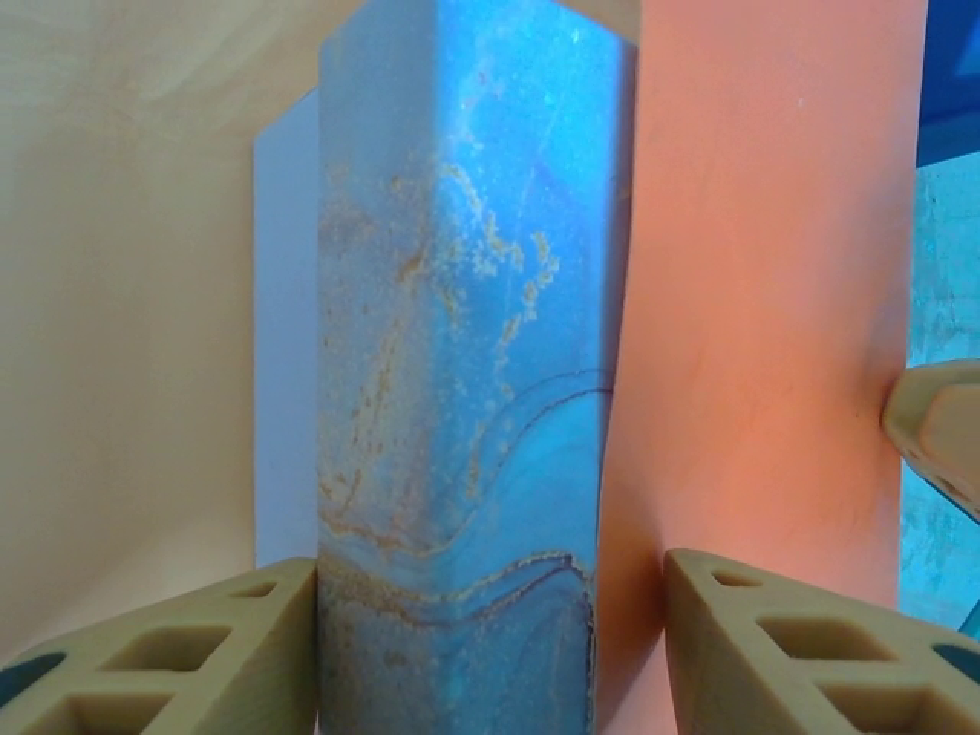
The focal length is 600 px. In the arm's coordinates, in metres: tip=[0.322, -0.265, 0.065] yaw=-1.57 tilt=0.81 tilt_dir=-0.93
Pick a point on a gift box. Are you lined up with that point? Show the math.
Gift box: at (460, 383)
Spot straight below the gripper: (489, 581)
Gap right in the picture ≈ -0.023 m
Gap up in the picture ≈ 0.033 m
Picture right, in the arm's axes = (cos(yaw), sin(yaw)) = (cos(-1.57), sin(-1.57)) = (0.001, -1.000)
Picture up, in the arm's axes = (-sin(yaw), cos(yaw)) = (1.000, 0.001)
Move = gap right × picture right + gap up × picture up = -0.023 × (0.001, -1.000) + 0.033 × (1.000, 0.001) = (0.033, 0.023) m
Goal = tip + move = (0.322, -0.265) + (0.033, 0.023) = (0.355, -0.242) m
Distance to move = √(0.033² + 0.023²) = 0.040 m
Lined up (within 0.02 m)? 0.040 ≥ 0.02, so no
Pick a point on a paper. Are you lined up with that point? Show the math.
Paper: at (766, 307)
Spot straight below the gripper: (489, 581)
Gap right in the picture ≈ 0.047 m
Gap up in the picture ≈ 0.045 m
Picture right, in the arm's axes = (cos(yaw), sin(yaw)) = (cos(-1.57), sin(-1.57)) = (0.001, -1.000)
Picture up, in the arm's axes = (-sin(yaw), cos(yaw)) = (1.000, 0.001)
Move = gap right × picture right + gap up × picture up = 0.047 × (0.001, -1.000) + 0.045 × (1.000, 0.001) = (0.045, -0.047) m
Goal = tip + move = (0.322, -0.265) + (0.045, -0.047) = (0.367, -0.312) m
Distance to move = √(0.045² + (-0.047)²) = 0.065 m
Lined up (within 0.02 m)? 0.065 ≥ 0.02, so no
